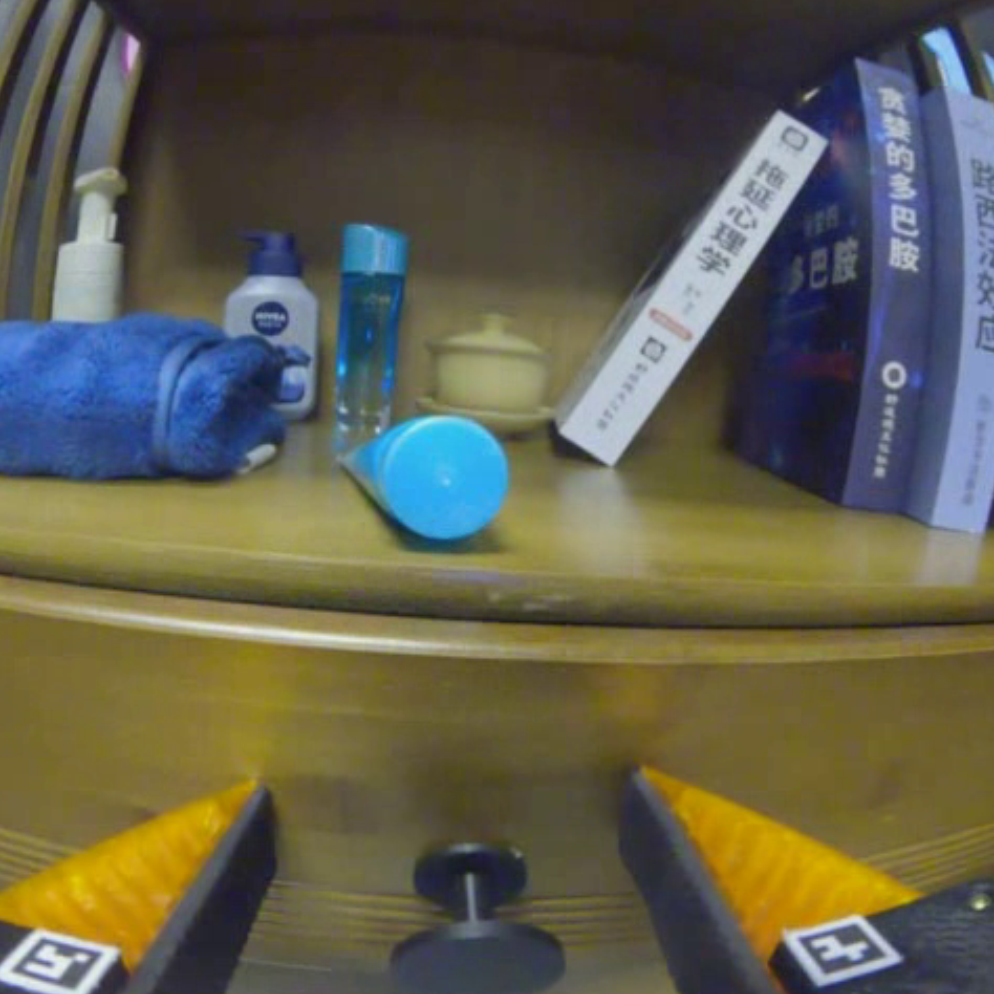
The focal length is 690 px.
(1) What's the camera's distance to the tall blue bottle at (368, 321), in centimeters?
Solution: Roughly 40.0 centimeters
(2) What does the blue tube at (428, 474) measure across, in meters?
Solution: Roughly 0.034 meters
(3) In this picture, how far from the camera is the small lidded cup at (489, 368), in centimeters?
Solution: Roughly 38.7 centimeters
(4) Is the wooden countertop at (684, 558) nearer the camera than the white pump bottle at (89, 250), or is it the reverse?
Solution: The wooden countertop
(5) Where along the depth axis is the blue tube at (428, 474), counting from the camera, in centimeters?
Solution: Roughly 16.2 centimeters
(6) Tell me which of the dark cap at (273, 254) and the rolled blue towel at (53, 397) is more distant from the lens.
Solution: The dark cap
